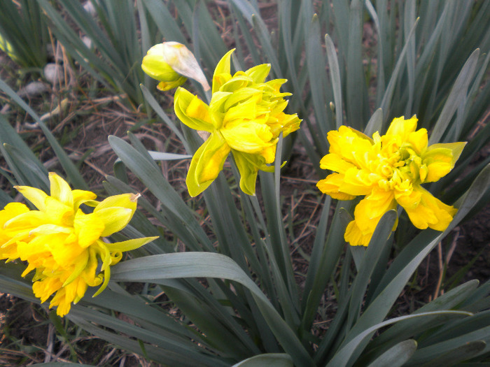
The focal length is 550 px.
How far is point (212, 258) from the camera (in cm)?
26.3
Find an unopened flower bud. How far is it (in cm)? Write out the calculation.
Position in the image: (172, 66)
Opposite edges: (144, 56), (205, 77)
Size in pixels = sqrt((205 - 144)^2 + (77 - 56)^2) = 65 px
Actual size ≈ 3.4 cm
Distance from the camera = focal length * actual size / size in pixels = 550 * 3.4 / 65 = 28.8 cm
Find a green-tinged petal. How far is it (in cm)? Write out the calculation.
Position in the image: (206, 163)
Opposite edges: (190, 195), (222, 135)
Size in pixels = sqrt((222 - 190)^2 + (195 - 135)^2) = 68 px
Actual size ≈ 3.4 cm
Distance from the camera = focal length * actual size / size in pixels = 550 * 3.4 / 68 = 27.5 cm
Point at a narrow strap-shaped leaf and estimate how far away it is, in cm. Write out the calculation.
Position in the image: (368, 263)
Opposite edges: (347, 326), (390, 210)
Size in pixels = sqrt((390 - 347)^2 + (326 - 210)^2) = 124 px
Actual size ≈ 6.7 cm
Distance from the camera = focal length * actual size / size in pixels = 550 * 6.7 / 124 = 29.7 cm
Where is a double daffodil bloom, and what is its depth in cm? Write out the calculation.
Position in the image: (388, 176)
Opposite edges: (320, 166), (446, 173)
Size in pixels = sqrt((446 - 320)^2 + (173 - 166)^2) = 126 px
Actual size ≈ 7.0 cm
Distance from the camera = focal length * actual size / size in pixels = 550 * 7.0 / 126 = 30.6 cm
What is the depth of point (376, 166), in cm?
29.9
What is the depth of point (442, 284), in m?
0.439
